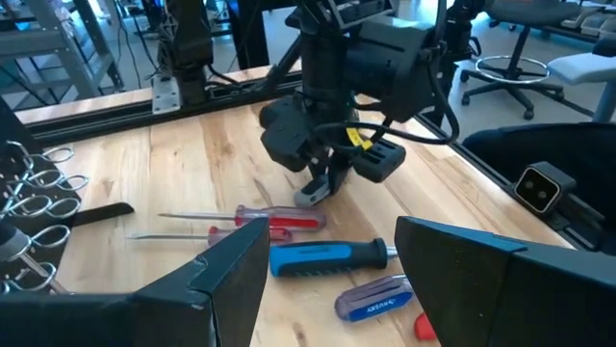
gap between jaw tips and the grey handle (cm)? 28.4
In the direction the gripper is pointing, how far off is the blue-handled screwdriver (cm)? 16.9
Vertically, in the gripper's view, how far is the blue-handled screwdriver from the jaws' center line (cm)? down: 12.7
